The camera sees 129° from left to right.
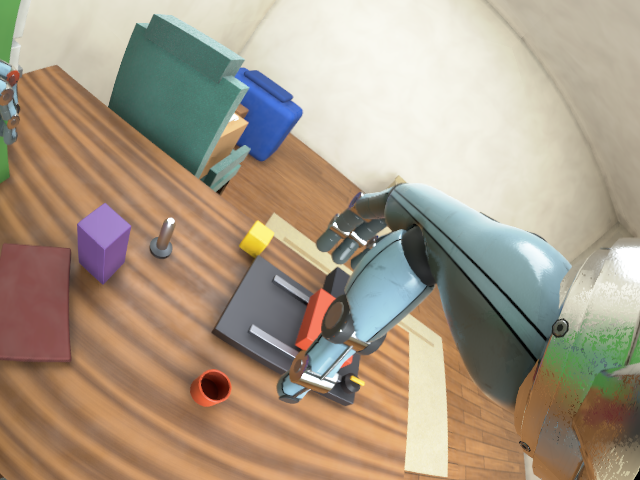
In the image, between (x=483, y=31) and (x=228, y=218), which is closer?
(x=228, y=218)

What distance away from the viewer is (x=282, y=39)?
2.46 m

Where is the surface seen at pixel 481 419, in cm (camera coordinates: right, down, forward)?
(152.1, 169.0, 199.6)

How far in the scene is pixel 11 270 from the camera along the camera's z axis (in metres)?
0.23

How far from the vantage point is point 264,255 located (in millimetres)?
625

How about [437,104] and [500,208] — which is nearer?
[437,104]

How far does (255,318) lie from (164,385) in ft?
0.65

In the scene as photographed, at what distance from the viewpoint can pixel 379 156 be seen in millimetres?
3023

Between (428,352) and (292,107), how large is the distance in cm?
226.7

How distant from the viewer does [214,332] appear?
428mm

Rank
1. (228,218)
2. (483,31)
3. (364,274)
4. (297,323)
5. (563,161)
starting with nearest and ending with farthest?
1. (364,274)
2. (297,323)
3. (228,218)
4. (483,31)
5. (563,161)

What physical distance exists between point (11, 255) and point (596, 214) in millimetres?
4971

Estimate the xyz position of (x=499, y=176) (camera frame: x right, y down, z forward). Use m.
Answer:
(2.095, -0.741, 2.802)

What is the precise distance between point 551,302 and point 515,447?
3753 millimetres

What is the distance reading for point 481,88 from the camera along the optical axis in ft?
7.64

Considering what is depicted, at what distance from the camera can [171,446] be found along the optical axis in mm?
278

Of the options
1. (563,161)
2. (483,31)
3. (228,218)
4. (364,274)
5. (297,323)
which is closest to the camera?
(364,274)

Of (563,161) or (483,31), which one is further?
(563,161)

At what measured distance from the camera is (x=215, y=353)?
0.42 m

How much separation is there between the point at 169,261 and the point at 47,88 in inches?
25.46

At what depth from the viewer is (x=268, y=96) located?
6.350 ft

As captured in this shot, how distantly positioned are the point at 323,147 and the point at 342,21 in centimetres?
143.2

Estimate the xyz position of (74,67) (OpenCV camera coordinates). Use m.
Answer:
(-1.302, -0.915, 0.899)
